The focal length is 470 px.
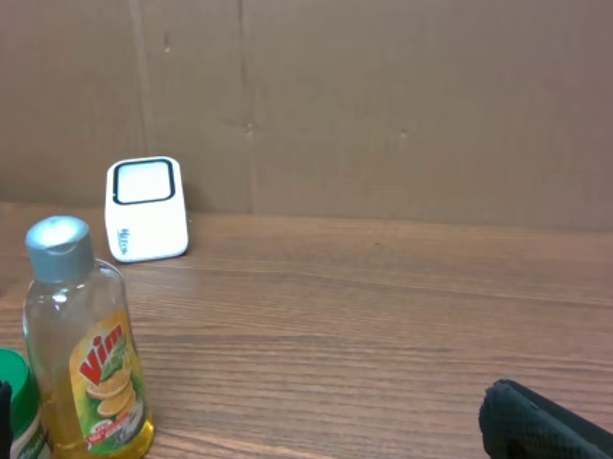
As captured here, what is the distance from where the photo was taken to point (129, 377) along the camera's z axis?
0.270 meters

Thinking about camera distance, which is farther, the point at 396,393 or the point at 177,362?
the point at 177,362

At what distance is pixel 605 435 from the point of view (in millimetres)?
75

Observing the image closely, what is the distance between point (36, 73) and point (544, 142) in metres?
0.655

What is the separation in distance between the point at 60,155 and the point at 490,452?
28.25 inches

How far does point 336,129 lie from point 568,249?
0.965 feet

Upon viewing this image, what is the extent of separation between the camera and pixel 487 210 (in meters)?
0.599

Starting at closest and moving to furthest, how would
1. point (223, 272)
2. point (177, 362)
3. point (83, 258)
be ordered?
point (83, 258)
point (177, 362)
point (223, 272)

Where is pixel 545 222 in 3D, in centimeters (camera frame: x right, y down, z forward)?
(28.5, -0.9, 59.4)

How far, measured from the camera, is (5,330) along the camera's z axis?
40.7 cm

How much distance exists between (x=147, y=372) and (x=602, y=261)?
0.476m

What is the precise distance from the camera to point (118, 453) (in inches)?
10.70

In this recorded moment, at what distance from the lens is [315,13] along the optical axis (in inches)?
20.92

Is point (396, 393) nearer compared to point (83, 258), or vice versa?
point (83, 258)

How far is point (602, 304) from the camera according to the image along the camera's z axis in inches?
18.02

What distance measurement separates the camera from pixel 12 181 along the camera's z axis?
70.5cm

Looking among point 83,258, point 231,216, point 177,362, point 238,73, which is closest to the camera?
point 83,258

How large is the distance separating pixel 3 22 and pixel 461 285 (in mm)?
666

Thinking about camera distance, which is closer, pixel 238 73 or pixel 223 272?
pixel 223 272

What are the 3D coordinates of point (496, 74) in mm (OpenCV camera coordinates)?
(204, -169, 532)

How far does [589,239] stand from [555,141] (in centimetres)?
12.3

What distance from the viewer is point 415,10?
0.516 m

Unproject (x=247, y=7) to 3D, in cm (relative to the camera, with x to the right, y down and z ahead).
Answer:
(-7.0, -25.7, 54.0)
